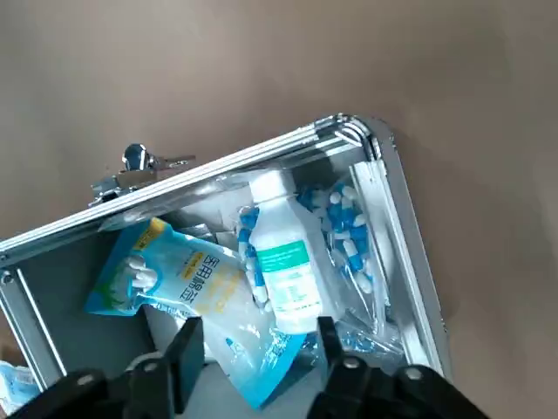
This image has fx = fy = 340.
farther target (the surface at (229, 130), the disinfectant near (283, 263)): The surface at (229, 130).
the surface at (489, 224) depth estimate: 9 inches.
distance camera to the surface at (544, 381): 9 inches.
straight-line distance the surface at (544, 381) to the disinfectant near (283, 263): 8 inches.
